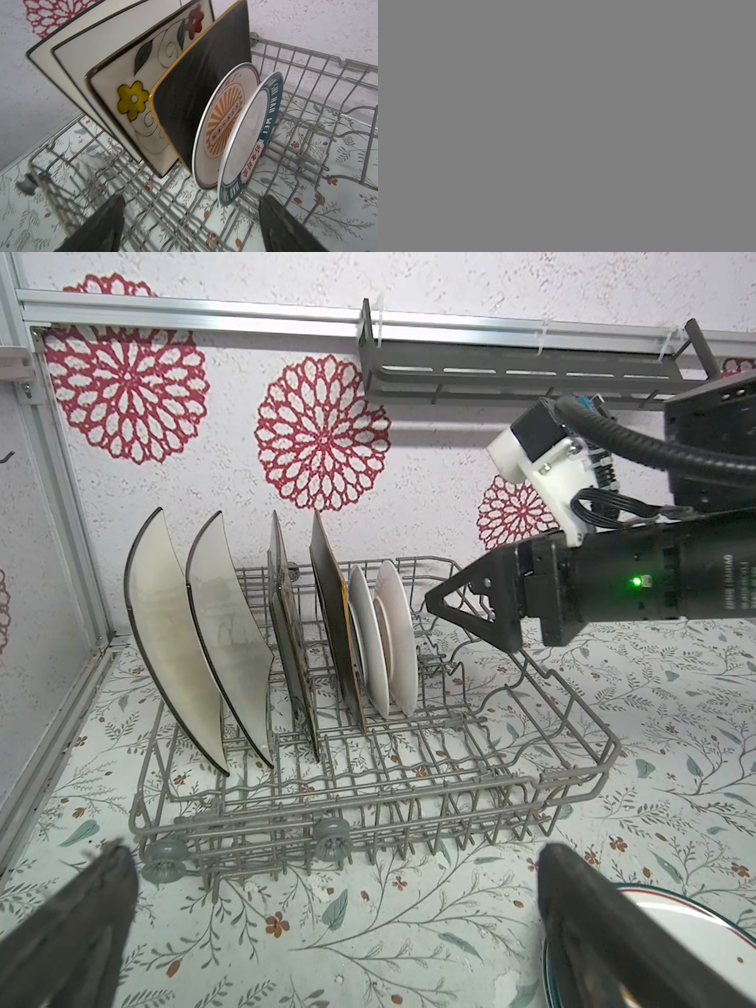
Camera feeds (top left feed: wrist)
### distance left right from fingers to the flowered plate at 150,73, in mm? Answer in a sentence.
Seen from the wrist camera, the flowered plate at 150,73 is offset from the fingertips by 52 mm to the left.

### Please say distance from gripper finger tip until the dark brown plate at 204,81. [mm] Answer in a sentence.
The dark brown plate at 204,81 lies roughly 157 mm from the fingertips.

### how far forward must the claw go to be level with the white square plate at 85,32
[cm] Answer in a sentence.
Depth-wise, along the approach, the white square plate at 85,32 lies in front of the fingers by 18 cm.

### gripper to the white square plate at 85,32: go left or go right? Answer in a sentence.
To grasp the white square plate at 85,32, the jaws have to slide left.

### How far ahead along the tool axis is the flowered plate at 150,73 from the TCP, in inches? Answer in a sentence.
Along the gripper's pointing direction, the flowered plate at 150,73 lies ahead of the fingertips by 6 in.

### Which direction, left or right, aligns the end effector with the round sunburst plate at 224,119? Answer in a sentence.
To center on the round sunburst plate at 224,119, the arm must translate right.

